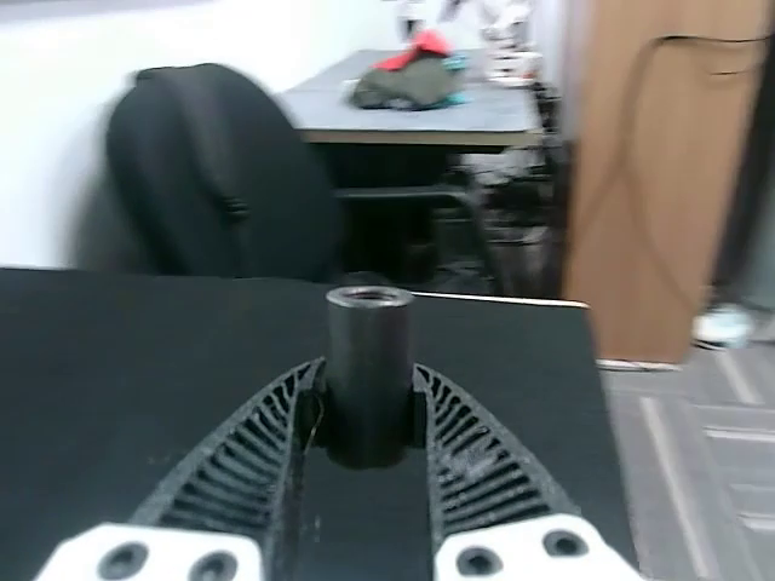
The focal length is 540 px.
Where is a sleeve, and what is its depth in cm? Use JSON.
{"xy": [369, 327], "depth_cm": 11.7}
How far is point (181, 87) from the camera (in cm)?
71.2
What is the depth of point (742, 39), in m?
1.056
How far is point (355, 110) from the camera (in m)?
1.079
